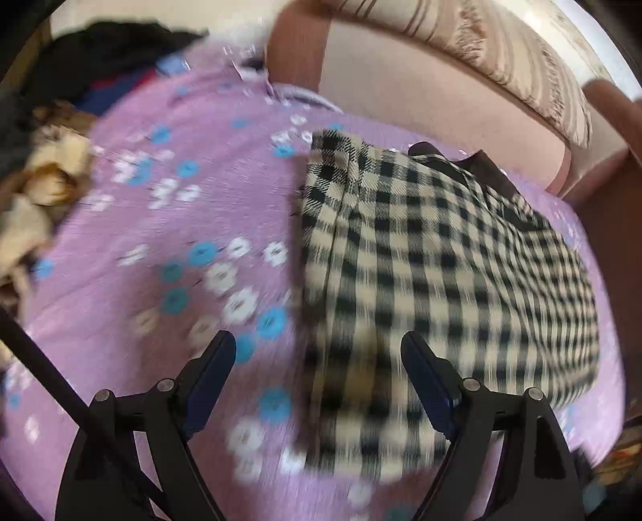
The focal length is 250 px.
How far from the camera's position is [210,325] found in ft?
0.52

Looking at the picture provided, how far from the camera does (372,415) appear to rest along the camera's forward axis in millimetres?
114

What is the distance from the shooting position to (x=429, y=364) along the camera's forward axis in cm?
8.0

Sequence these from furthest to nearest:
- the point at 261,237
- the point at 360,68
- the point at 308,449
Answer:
the point at 360,68, the point at 261,237, the point at 308,449

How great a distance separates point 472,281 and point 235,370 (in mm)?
183

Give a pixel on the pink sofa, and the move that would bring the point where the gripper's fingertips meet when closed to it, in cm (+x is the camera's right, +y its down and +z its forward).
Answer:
(421, 92), offset (17.7, -33.5, 18.9)

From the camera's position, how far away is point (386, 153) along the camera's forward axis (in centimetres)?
20.2

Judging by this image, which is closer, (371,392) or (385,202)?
(371,392)

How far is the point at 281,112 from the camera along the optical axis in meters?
0.30

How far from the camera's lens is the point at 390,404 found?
117 millimetres

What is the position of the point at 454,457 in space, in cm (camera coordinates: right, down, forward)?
(3.3, 4.7, 4.1)

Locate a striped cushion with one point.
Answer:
(502, 52)

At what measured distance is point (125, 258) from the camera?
0.531 feet

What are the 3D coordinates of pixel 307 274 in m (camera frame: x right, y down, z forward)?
(-0.008, 0.005, 0.158)

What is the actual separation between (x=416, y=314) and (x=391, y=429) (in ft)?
0.24

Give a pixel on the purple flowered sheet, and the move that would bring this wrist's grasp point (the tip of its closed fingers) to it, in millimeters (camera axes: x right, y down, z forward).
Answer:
(161, 225), offset (-139, -72, 53)

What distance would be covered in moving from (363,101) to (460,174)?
0.22 m

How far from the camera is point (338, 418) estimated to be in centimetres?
11.4

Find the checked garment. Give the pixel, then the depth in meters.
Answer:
(441,281), 0.163 meters

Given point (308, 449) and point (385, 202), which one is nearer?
point (308, 449)

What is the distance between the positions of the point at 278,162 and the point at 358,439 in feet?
0.83
